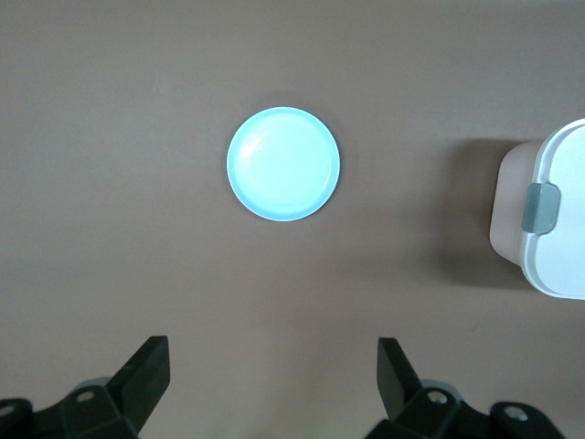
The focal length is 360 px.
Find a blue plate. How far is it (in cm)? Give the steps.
Position in the image: (283, 155)
Edge pixels: (283, 107), (283, 220)
Size in the image = 220 - 107 = 113 px
Physical size ≈ 18.5 cm
Distance from the camera = focal length * physical size / size in the image = 360 * 18.5 / 113 = 58.9 cm
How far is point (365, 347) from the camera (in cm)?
64.9
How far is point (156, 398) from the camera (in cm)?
13.7
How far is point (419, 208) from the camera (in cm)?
61.0
